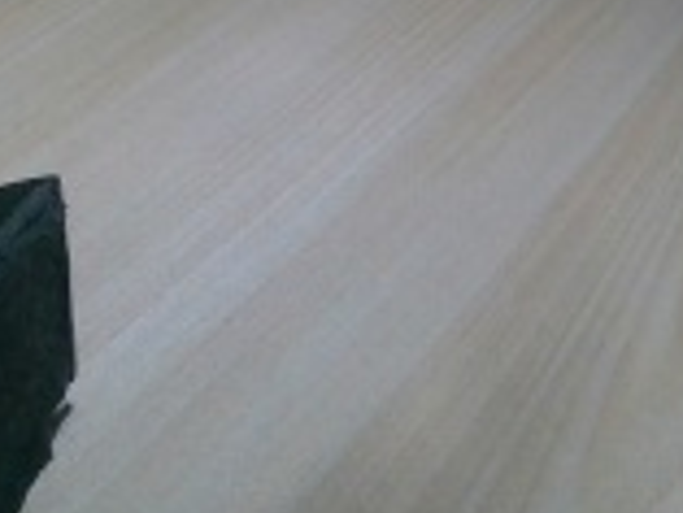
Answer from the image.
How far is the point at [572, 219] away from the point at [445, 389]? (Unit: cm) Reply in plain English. Straight-line distance, the point at [572, 219] to the point at [445, 389]: 4.8 cm.
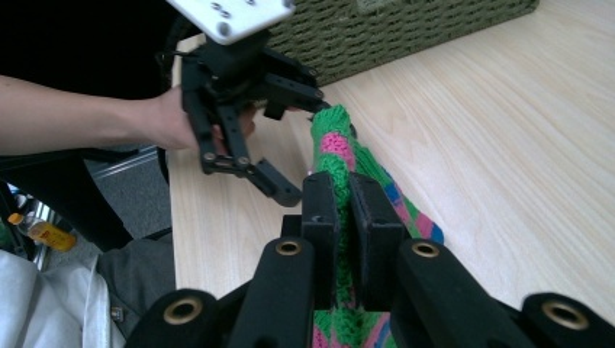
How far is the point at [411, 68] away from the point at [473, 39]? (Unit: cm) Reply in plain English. Straight-line distance, the point at [411, 68] to the point at [473, 39]: 8.8 cm.
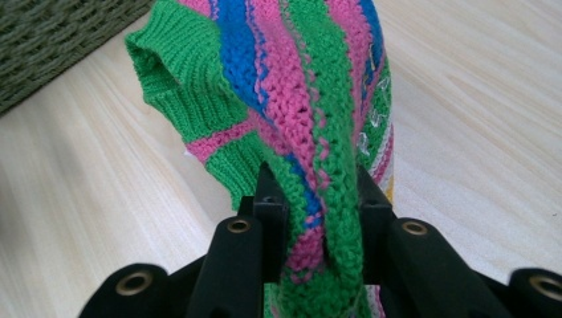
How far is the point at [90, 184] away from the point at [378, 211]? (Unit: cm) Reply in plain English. Straight-line distance, the point at [90, 184] to the point at [378, 211]: 23.7 cm.
